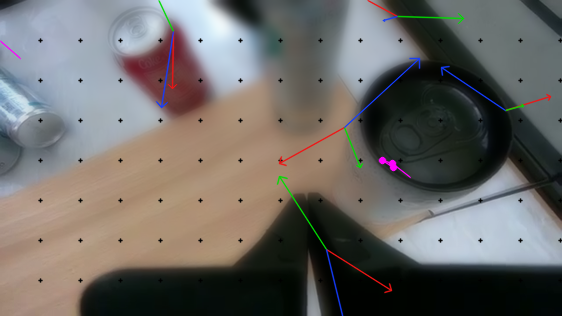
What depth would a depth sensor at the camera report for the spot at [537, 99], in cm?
Around 31.0 centimeters
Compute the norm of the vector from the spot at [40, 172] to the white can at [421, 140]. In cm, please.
Around 41.1 centimeters
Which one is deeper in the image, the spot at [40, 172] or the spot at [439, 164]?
The spot at [40, 172]
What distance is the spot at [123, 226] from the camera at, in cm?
Around 26.4 centimeters
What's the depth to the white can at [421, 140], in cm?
Around 11.2 centimeters
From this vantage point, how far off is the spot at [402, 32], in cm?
Around 36.0 centimeters
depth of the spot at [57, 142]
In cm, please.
Around 34.8 centimeters
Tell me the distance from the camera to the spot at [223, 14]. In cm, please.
Around 40.3 centimeters
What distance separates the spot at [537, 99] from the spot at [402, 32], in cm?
Around 16.8 centimeters
